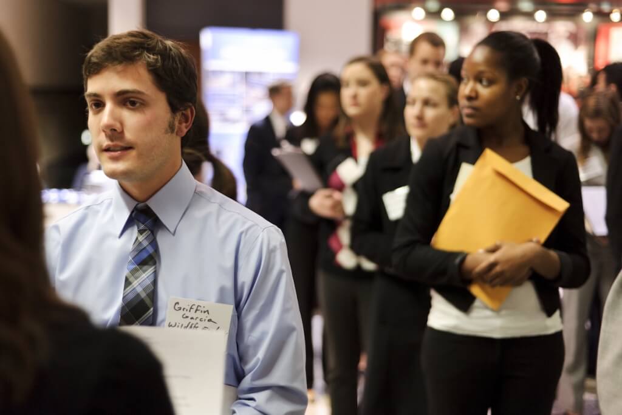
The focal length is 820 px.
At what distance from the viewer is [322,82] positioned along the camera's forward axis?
458 centimetres

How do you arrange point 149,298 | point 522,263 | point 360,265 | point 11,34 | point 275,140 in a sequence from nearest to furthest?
point 149,298, point 522,263, point 360,265, point 275,140, point 11,34

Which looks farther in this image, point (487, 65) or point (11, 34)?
point (11, 34)

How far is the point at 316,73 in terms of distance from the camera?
872 cm

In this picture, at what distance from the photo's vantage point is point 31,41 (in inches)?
364

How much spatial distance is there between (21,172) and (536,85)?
1879 millimetres

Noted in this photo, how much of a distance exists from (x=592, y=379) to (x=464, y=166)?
118 inches

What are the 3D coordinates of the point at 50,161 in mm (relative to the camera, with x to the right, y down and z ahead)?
(-3085, -546, 9734)

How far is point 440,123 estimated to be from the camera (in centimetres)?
305

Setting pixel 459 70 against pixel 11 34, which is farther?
pixel 11 34

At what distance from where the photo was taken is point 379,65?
3.51 metres

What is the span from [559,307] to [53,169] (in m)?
8.39

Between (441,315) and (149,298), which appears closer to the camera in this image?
(149,298)

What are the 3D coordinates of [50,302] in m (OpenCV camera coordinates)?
(-0.24, 0.09, 0.75)

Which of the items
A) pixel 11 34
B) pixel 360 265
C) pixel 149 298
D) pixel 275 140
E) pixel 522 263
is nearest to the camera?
pixel 149 298

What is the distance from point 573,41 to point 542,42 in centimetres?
640

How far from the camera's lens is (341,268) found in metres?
3.32

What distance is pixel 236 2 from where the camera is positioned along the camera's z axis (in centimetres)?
869

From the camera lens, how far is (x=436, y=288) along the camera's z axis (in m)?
2.25

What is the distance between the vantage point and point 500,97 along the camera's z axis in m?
2.21

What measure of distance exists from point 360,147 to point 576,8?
19.6 ft

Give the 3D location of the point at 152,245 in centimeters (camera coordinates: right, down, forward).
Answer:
(-30, 7, 157)

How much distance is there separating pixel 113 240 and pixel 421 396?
1.60m
